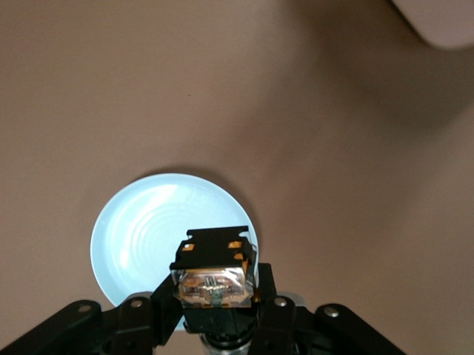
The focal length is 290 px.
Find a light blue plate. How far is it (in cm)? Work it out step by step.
Location: (141, 227)
Edge pixels: (91, 258), (233, 198)
Size in the image = sqrt((233 - 91)**2 + (258 - 198)**2) = 154 px
Physical size ~ 17.1 cm
Depth = focal length * physical size / size in the image = 290 * 17.1 / 154 = 32.2 cm
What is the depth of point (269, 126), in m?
0.320
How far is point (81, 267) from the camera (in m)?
0.334
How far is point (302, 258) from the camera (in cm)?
35.0
